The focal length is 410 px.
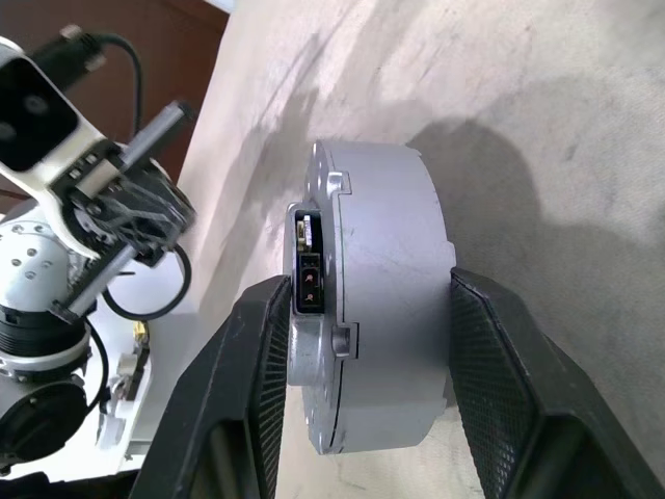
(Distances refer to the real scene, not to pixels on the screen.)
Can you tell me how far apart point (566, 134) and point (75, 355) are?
34.9cm

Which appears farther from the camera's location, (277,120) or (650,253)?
(277,120)

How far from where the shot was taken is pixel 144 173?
185mm

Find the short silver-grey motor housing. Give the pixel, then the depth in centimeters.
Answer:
(390, 301), 8.6 centimeters

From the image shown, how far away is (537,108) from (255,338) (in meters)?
0.106

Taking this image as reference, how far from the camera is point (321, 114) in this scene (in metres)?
0.253

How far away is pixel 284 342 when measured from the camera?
0.082m

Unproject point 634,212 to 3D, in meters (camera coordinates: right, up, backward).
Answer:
(0.069, 0.008, -0.091)

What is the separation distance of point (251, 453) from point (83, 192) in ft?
0.525

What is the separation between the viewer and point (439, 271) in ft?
0.291

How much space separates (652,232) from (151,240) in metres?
0.176

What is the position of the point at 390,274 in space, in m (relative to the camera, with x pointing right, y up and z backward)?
(0.014, -0.005, -0.087)

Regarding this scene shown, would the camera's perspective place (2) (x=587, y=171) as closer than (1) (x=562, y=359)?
No

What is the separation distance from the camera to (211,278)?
1.265 ft

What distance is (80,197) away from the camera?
0.177m

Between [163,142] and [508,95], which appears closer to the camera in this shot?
[508,95]

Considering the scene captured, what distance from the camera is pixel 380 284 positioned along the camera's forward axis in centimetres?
8.6

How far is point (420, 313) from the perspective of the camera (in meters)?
0.086
